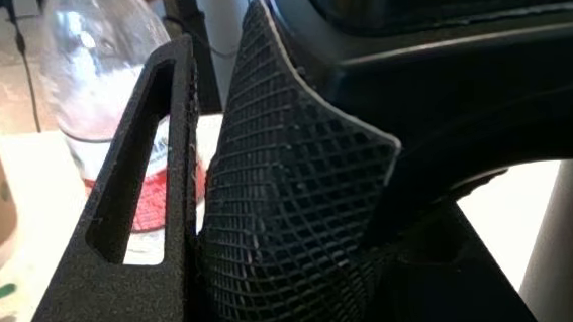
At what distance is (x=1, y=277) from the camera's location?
39.3 cm

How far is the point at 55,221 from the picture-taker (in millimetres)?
430

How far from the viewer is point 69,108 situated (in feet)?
0.92

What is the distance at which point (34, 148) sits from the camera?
50.2 cm

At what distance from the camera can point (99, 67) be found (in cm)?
27.3

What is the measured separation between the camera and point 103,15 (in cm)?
26.9
